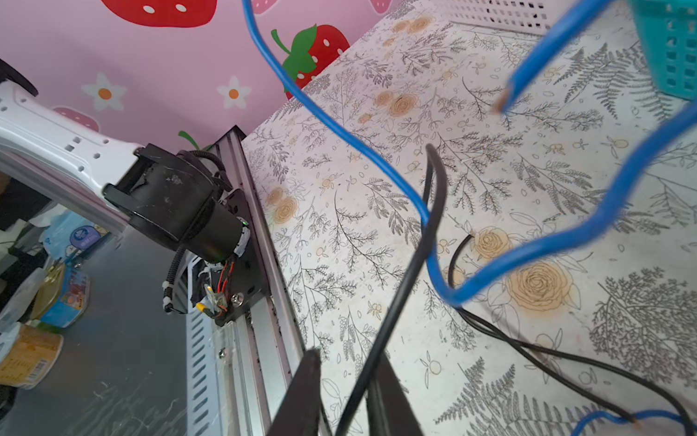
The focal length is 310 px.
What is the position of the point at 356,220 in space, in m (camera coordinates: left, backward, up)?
(-0.009, -0.340, -0.002)

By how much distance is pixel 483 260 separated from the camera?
252mm

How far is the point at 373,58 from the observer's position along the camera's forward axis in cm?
50.5

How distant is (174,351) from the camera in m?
0.371

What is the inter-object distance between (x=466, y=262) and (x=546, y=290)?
0.184 ft

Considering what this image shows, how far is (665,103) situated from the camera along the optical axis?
0.241 metres

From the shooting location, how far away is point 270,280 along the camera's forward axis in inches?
14.04

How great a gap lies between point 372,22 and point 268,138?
331mm

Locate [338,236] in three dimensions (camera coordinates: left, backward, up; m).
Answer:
(0.011, -0.342, -0.018)

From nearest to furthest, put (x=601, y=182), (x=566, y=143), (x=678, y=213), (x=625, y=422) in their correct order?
(x=625, y=422) < (x=678, y=213) < (x=601, y=182) < (x=566, y=143)

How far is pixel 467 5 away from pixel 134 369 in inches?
23.09

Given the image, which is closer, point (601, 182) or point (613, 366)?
point (613, 366)

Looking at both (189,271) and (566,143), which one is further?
(189,271)

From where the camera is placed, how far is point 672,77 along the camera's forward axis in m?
0.223

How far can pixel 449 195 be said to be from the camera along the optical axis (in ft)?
0.980

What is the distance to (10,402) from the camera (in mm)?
486

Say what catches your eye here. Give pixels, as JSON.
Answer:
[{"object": "black cable", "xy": [417, 267]}, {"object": "blue cable", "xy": [337, 130]}]

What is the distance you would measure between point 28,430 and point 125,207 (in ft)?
1.225
